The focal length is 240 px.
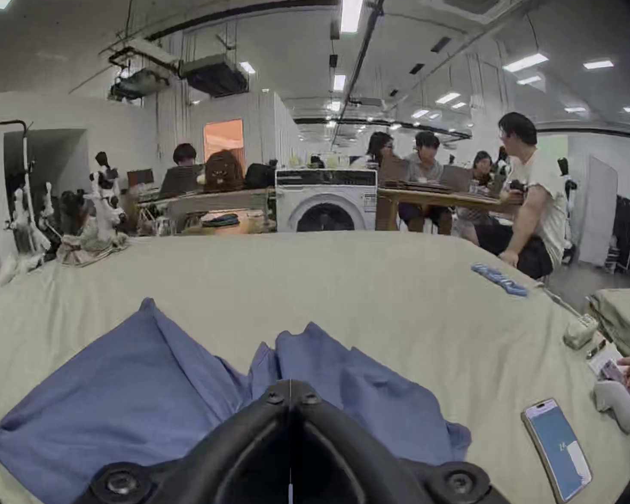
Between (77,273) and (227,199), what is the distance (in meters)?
0.97

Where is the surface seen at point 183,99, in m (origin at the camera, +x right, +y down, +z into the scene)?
(-3.250, -4.089, 4.981)

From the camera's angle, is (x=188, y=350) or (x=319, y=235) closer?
(x=188, y=350)

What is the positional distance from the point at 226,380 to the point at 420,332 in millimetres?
310

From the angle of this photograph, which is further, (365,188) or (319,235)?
(365,188)

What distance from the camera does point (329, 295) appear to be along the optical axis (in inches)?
19.68

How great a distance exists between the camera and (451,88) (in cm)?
571.6

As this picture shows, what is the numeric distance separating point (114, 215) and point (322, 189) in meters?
3.45

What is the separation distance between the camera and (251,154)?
5923 millimetres

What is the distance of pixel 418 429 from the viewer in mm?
198

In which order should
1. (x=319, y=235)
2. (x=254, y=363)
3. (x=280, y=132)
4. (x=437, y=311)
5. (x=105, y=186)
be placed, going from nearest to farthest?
1. (x=254, y=363)
2. (x=437, y=311)
3. (x=319, y=235)
4. (x=105, y=186)
5. (x=280, y=132)

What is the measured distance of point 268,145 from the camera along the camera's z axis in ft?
19.39

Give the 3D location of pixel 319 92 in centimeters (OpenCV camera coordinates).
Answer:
(26.0, -479.5, 641.3)

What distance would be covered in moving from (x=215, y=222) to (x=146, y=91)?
5.38 metres

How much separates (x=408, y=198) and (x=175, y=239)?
1.28 metres

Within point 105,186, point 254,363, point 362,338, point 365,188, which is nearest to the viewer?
point 254,363

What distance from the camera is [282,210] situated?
1.42m

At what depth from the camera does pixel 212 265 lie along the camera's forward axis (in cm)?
67.0

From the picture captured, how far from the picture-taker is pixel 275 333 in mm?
374

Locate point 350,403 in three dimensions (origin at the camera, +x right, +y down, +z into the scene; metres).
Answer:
(0.043, 0.168, 0.237)

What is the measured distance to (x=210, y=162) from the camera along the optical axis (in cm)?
135.7

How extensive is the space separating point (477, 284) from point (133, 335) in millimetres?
772
